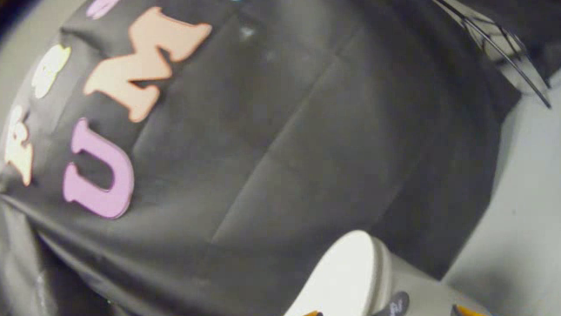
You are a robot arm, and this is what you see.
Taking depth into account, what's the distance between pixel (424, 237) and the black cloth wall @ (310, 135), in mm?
494
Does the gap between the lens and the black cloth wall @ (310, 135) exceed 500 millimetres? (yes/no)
yes
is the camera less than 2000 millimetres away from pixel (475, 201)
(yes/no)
yes
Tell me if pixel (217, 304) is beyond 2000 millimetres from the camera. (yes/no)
no
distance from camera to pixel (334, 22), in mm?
768
